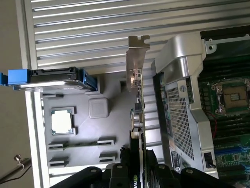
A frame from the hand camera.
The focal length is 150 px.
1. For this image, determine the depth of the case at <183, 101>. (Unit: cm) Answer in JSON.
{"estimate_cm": 23.0}
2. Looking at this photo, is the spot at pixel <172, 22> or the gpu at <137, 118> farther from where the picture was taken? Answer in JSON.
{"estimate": "spot at pixel <172, 22>"}
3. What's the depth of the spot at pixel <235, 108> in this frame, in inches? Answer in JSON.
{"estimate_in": 13.7}
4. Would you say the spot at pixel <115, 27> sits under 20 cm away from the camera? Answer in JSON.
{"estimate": false}
